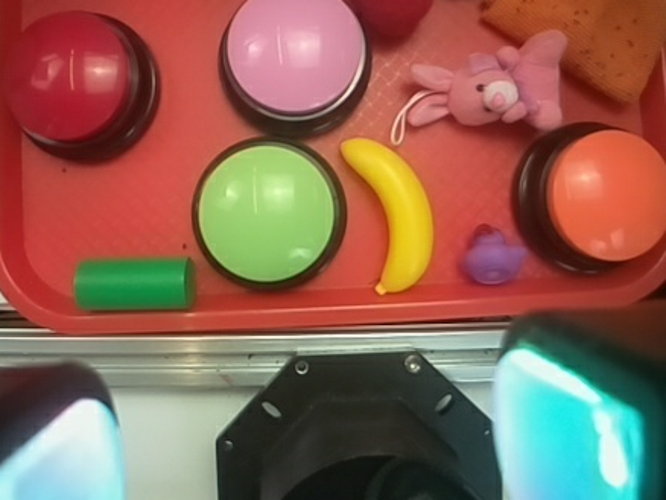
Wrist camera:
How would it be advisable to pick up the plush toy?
Grasp its soft body gently.
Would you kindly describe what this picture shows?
The picture shows a red tray holding several colored dome-shaped buttons, a banana, a plush toy, a green cylinder and other small items, with parts of a gripper in the foreground.
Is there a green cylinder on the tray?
Yes, there is.
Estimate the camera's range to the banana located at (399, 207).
Around 278 millimetres
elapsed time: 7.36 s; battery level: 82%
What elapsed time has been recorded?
The recorded elapsed time is 7.36 s.
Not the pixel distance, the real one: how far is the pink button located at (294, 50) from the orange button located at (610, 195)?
Around 187 millimetres
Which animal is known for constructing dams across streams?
The beaver.
